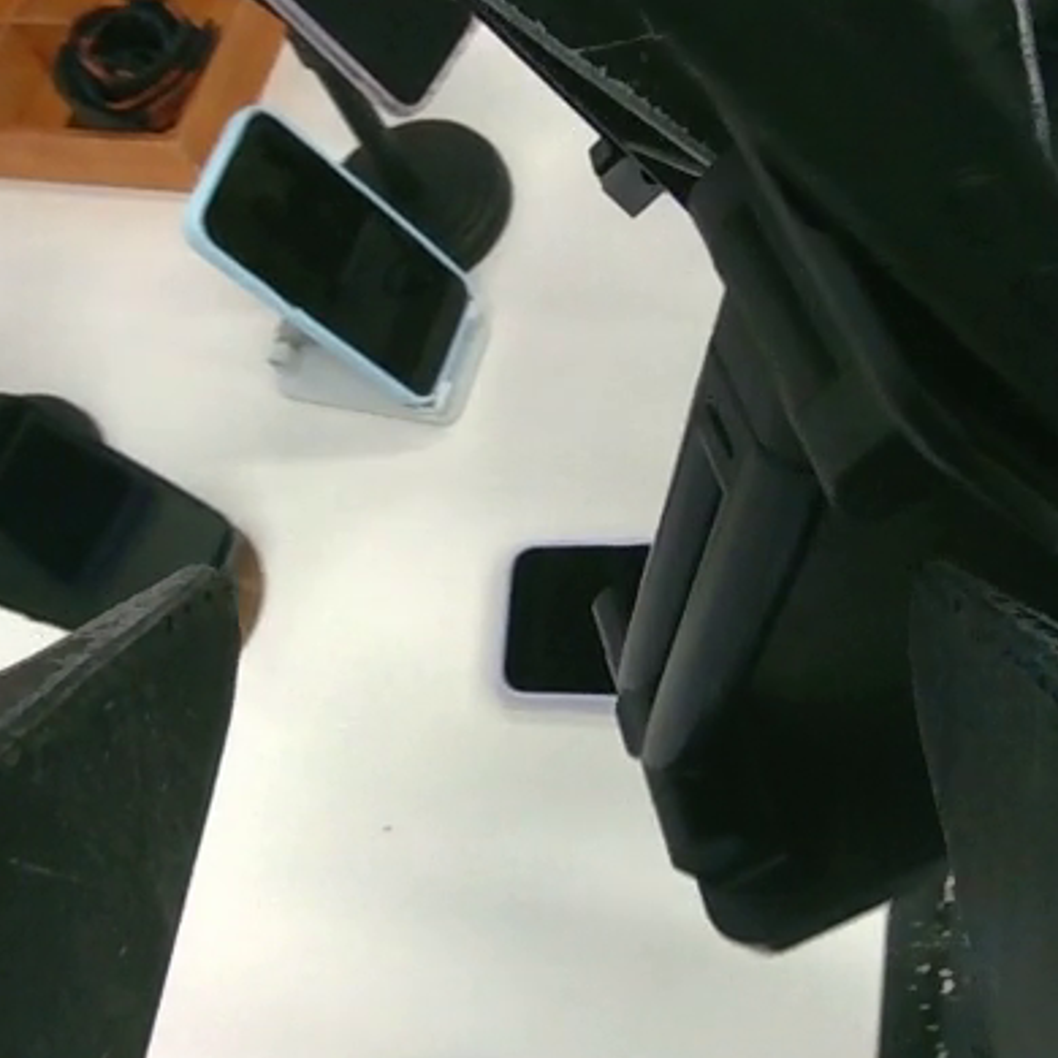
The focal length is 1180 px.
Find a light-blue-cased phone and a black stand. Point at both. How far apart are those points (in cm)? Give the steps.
Light-blue-cased phone: at (329, 340), depth ≈ 53.2 cm
Black stand: at (432, 169), depth ≈ 65.9 cm
Difference in the image plane ≈ 11.2 cm
Depth difference = 65.9 − 53.2 = 12.7 cm
Distance = √(difference in the image plane² + depth difference²) = √(11.2² + 12.7²) = 16.9 cm
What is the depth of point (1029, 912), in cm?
10.8
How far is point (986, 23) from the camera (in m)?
0.183
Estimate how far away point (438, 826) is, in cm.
51.7
